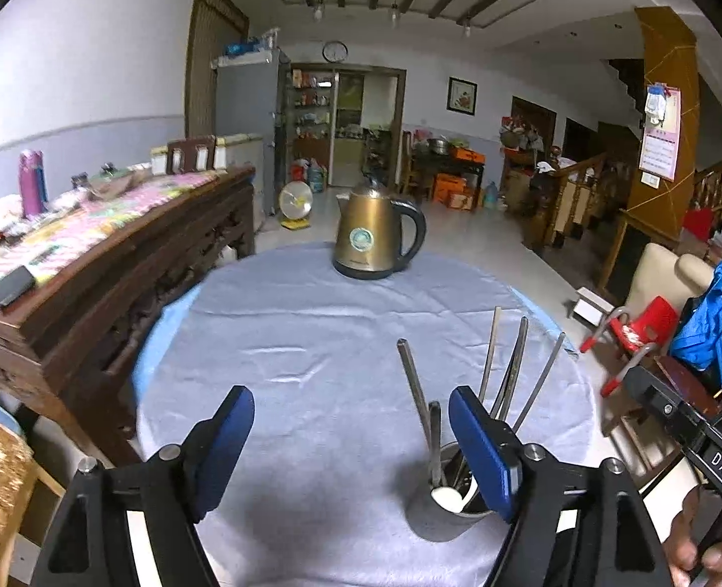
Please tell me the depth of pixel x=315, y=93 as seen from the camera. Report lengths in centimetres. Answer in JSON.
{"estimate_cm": 395.9}
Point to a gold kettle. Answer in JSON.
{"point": [374, 235]}
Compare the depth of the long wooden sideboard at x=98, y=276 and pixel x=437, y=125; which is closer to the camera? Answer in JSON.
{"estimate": "long wooden sideboard at x=98, y=276"}
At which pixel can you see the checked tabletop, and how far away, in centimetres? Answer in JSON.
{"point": null, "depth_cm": null}
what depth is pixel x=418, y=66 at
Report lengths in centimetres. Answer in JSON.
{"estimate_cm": 369.4}
